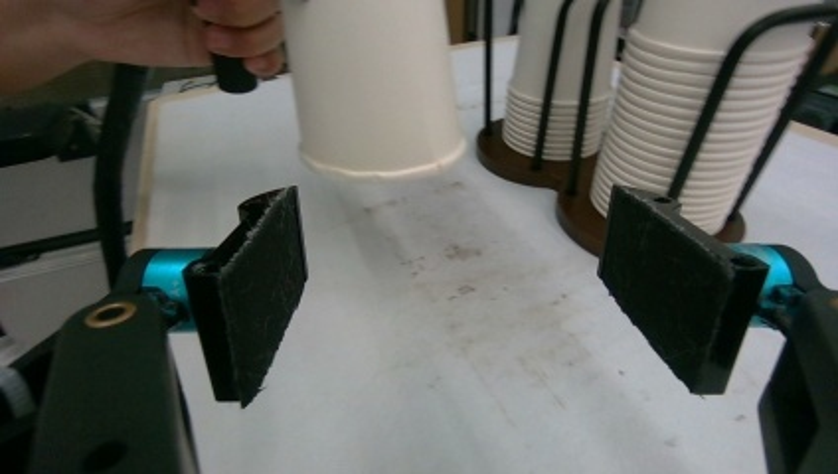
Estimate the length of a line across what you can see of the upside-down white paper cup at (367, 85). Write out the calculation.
Real span ≈ 5.8 cm
Endpoints: (295, 95), (451, 74)
Span in the image = √((451 - 295)² + (95 - 74)²) = 157 px
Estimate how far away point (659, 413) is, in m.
0.172
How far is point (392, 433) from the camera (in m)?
0.170
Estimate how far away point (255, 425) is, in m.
0.175
